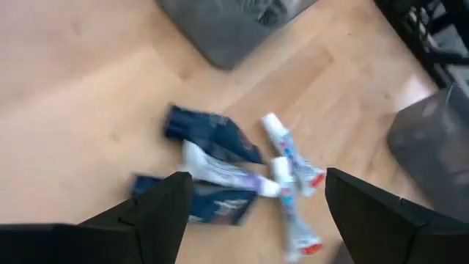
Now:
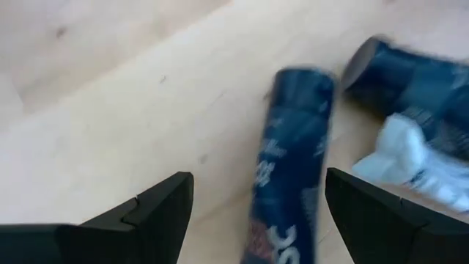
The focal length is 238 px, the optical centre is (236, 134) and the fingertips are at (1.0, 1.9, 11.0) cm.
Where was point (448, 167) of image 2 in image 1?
[221, 165]
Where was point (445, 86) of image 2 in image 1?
[208, 125]
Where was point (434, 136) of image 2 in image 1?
[211, 150]
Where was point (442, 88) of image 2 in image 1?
[207, 126]
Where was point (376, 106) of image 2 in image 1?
[176, 138]
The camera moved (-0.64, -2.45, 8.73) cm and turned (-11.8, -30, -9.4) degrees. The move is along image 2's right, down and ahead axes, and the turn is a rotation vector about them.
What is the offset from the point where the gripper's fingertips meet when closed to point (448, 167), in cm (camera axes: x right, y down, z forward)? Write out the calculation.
In image 1: (221, 165)
Lens distortion: small
Without the rotation = (221, 165) rotated by (11.8, 30, 9.4) degrees = (352, 124)
Shift in x = 352 - 448 = -96 px
Pixels from centre = 352 - 236 = 116 px
Depth = (focal length * move right - pixels from centre * move ahead) / shift = (238 * (-0.64) - 116 * 8.73) / (-96) = (-152.32 - 1012.68) / (-96) = -1165 / (-96) = 12.1 cm
Right of the camera = (x - centre x) * depth / focal length = (448 - 236) * 12.1 / 238 = 10.8 cm
Down from the camera = (y - centre y) * depth / focal length = (167 - 134) * 12.1 / 238 = 1.7 cm
From the fingertips = (right, down, depth) - fingertips = (10.8, 1.7, 12.1) - (1.0, 1.9, 11.0) = (9.8, -0.2, 1.1) cm
If I closed now, would that point be between the fingertips? no
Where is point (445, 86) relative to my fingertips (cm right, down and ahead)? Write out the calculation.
In image 1: (208, 125)
Lens distortion: small
Without the rotation = (208, 125) rotated by (11.8, 30, 9.4) degrees = (346, 77)
Shift in x = 346 - 445 = -99 px
Pixels from centre = 346 - 236 = 110 px
Depth = (focal length * move right - pixels from centre * move ahead) / shift = (238 * (-0.64) - 110 * 8.73) / (-99) = (-152.32 - 960.3) / (-99) = -1112.62 / (-99) = 11.2 cm
Right of the camera ≈ 10.0 cm
Down from the camera ≈ -2.3 cm
From the fingertips = (right, down, depth) - fingertips = (10.0, -2.3, 11.2) - (1.0, 1.9, 11.0) = (9.0, -4.2, 0.2) cm
If I closed now, would that point be between the fingertips? no
